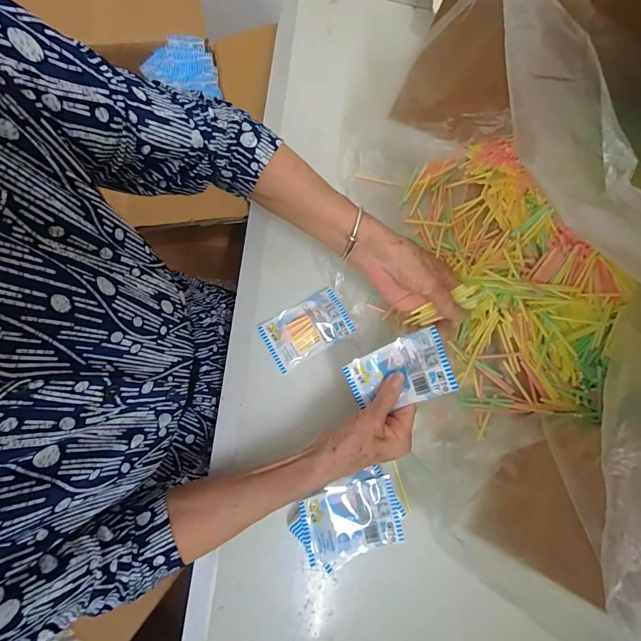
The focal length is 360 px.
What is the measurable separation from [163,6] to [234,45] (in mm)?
145

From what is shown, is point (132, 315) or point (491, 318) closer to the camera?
point (132, 315)

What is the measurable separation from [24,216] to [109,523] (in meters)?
0.260

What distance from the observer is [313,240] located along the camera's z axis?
18.27 inches

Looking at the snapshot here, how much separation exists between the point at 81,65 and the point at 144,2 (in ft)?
1.970

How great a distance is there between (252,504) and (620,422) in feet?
0.978

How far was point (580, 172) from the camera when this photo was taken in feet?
0.665

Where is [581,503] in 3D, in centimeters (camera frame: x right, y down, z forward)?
(21.0, 14.7, 28.9)

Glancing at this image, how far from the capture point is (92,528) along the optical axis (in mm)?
297

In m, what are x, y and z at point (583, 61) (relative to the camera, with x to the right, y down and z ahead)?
(0.140, -0.137, 0.191)

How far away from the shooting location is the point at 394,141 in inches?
19.99

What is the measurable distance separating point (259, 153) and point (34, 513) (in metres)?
0.335

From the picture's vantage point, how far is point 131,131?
0.872 feet

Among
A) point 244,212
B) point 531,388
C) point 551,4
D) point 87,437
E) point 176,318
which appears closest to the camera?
point 551,4

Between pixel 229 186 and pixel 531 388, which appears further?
pixel 531 388

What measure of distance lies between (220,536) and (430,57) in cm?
51.6

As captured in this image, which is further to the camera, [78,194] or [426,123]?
[426,123]

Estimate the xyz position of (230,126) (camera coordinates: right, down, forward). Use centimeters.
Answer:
(-8.7, -18.9, 35.0)

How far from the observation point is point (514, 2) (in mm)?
213

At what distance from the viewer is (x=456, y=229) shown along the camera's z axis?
0.499 m

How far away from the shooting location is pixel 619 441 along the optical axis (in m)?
0.239

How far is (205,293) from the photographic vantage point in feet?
1.820

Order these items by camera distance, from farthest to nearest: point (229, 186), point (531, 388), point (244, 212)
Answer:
1. point (244, 212)
2. point (531, 388)
3. point (229, 186)
